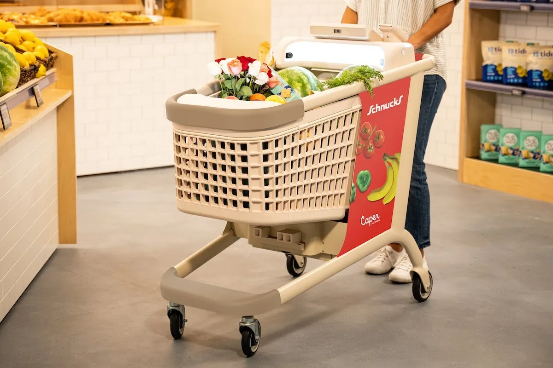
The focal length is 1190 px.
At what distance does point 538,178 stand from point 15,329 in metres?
4.50

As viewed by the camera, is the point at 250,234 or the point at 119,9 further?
the point at 119,9

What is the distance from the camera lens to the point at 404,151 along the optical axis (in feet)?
16.4

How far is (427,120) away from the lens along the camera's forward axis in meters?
5.55

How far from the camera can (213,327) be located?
497 centimetres

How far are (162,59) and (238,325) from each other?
5212 millimetres

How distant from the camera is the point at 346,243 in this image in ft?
15.3

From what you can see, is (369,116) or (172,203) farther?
(172,203)

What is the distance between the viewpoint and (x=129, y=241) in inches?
271

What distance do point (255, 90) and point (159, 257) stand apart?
230 cm

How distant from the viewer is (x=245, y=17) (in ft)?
42.4

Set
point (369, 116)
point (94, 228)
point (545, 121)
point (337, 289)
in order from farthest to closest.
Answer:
point (545, 121)
point (94, 228)
point (337, 289)
point (369, 116)

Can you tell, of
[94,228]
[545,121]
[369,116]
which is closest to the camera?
[369,116]

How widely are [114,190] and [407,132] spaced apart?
13.9 feet

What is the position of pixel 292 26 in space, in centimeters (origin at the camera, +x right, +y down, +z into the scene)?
(15, -146, 1099)

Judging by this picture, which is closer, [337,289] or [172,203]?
[337,289]

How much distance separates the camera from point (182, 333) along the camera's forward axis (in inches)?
190

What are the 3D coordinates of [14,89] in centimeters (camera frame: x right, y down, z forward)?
(-115, -42, 520)

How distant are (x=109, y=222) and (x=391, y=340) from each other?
3.13 meters

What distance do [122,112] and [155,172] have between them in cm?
56

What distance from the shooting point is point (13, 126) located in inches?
201

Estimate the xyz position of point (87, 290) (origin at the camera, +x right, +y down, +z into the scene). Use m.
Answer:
(-0.90, 0.51, 5.68)

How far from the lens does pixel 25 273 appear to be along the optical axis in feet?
18.4
